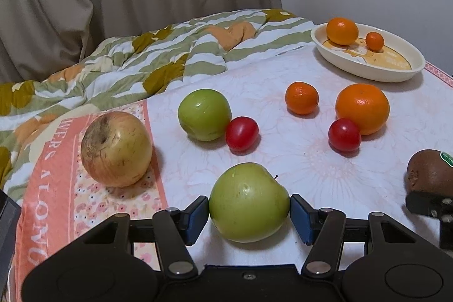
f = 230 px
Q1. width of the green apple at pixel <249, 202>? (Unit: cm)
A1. around 5.0 centimetres

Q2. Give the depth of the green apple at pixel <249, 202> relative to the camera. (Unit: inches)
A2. around 5.2 inches

